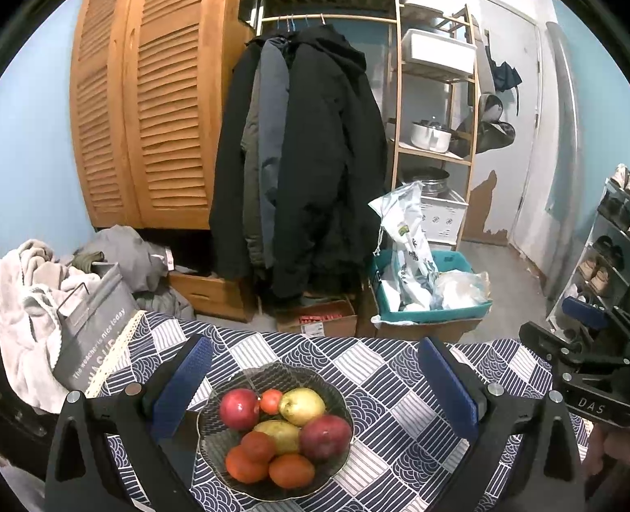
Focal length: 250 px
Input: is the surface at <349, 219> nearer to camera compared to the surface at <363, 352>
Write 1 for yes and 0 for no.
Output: 0
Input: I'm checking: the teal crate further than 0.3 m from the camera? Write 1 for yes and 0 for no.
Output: 1
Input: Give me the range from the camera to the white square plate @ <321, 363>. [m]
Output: No white square plate in this image
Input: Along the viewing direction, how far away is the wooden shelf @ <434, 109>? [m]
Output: 0.855
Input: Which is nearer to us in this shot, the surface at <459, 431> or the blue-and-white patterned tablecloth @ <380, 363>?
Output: surface at <459, 431>
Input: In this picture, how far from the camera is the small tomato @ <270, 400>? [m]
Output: 0.352
